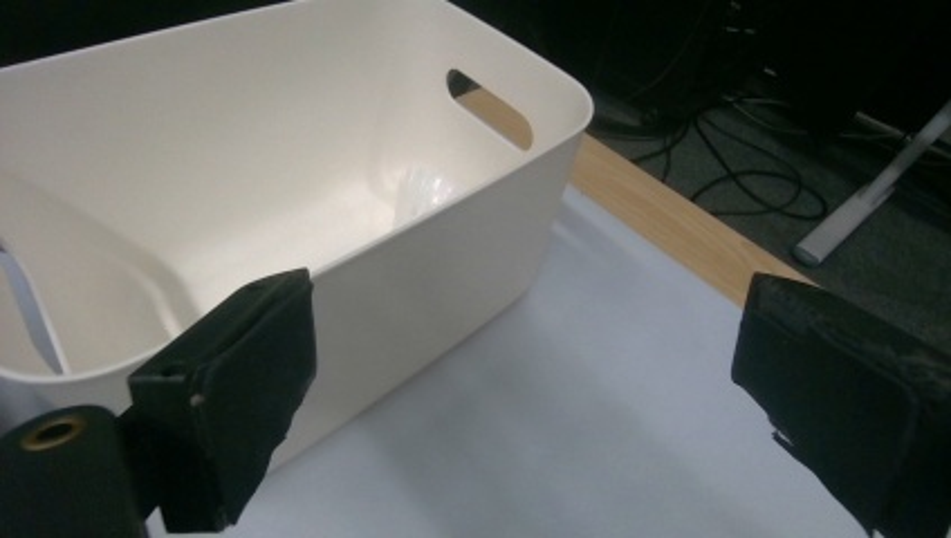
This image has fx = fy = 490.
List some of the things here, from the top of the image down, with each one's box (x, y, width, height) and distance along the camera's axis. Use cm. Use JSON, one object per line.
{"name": "white plastic bin", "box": [0, 0, 592, 462], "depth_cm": 38.3}
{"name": "white metal leg", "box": [792, 101, 159, 166], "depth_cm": 122.6}
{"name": "black cable", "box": [691, 117, 137, 103], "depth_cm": 136.2}
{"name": "black cable", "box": [630, 123, 59, 61], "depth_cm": 154.5}
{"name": "clear plastic object", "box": [395, 168, 65, 58], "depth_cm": 38.9}

